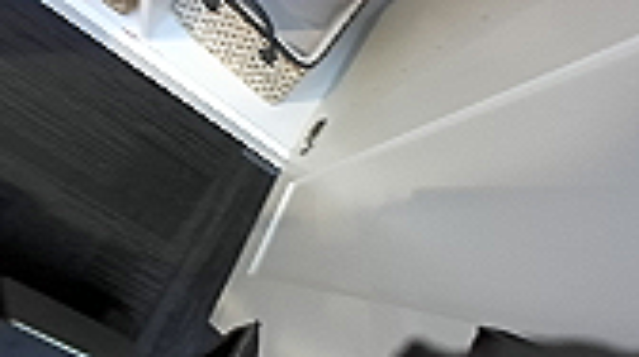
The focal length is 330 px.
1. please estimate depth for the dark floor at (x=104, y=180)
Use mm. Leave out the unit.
660
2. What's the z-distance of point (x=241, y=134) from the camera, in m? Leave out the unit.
0.757
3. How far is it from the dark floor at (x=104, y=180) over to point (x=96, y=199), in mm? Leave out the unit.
40
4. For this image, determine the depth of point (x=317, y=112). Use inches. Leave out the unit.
30.1
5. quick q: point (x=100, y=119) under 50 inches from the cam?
yep
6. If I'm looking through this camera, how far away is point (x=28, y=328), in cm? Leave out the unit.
38.2
